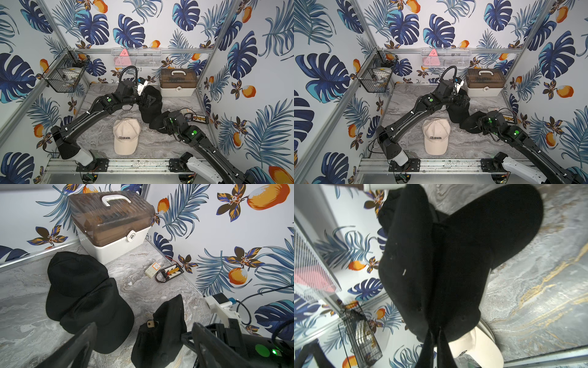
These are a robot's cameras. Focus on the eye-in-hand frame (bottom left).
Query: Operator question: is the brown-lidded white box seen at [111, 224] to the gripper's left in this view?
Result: Yes.
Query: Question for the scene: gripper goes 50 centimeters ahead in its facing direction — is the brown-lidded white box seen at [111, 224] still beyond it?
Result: No.
